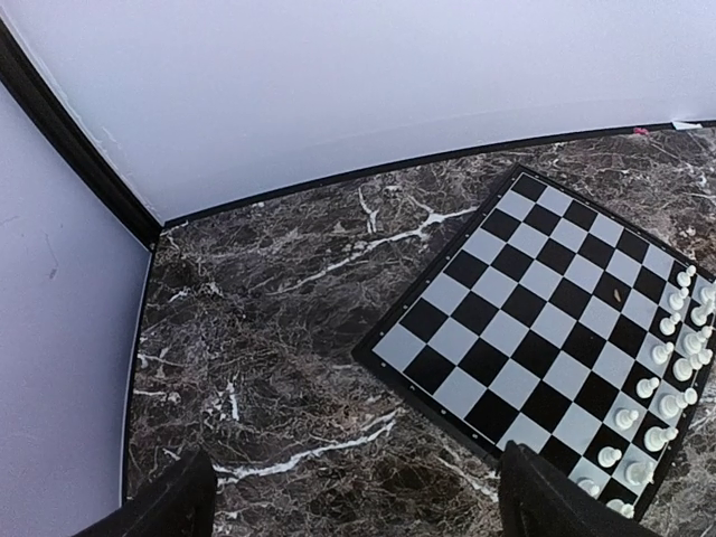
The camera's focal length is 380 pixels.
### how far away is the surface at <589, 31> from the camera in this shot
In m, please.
0.328 metres

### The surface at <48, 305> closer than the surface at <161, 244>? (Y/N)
Y

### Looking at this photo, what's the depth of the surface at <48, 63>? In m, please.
0.294 metres

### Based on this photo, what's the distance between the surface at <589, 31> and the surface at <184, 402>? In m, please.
0.608 metres

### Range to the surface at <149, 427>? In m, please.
0.338 metres

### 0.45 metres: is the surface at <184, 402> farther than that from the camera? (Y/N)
N

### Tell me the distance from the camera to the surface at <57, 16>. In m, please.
0.255 metres

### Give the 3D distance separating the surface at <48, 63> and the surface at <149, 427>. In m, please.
0.418 metres

